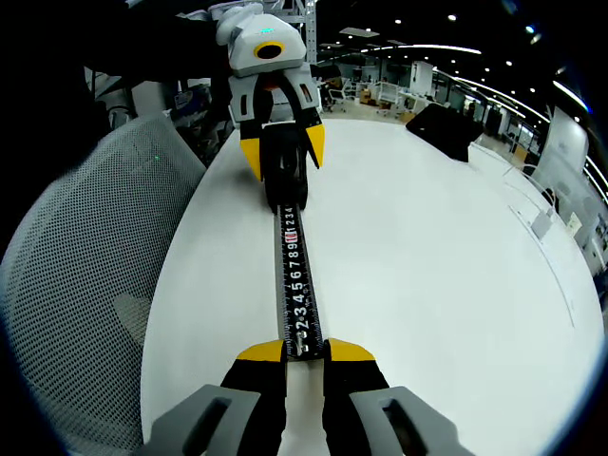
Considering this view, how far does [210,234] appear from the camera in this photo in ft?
0.63

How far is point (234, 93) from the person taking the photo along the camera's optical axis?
6.61 inches

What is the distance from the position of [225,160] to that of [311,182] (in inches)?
6.87

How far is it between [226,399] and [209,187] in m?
0.27

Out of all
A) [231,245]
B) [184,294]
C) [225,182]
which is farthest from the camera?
[225,182]

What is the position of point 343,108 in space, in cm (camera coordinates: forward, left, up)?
(297.6, -66.5, 235.5)

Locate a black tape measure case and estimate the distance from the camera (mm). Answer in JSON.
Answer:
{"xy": [284, 163], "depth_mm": 190}

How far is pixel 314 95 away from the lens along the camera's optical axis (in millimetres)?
175

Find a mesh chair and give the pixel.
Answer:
(76, 275)

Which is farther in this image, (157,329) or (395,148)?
(395,148)

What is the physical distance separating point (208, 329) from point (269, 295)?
0.181ft

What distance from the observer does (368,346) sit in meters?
0.12

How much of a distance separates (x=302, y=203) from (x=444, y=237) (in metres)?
0.17

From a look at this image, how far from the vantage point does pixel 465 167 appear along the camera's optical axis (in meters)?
0.33

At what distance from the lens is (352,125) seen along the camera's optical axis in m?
0.44

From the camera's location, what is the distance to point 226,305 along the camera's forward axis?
142 mm

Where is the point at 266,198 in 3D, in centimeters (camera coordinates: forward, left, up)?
(23.2, 4.7, 5.1)

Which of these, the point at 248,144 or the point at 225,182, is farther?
the point at 225,182

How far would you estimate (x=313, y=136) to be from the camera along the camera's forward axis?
19.5 cm
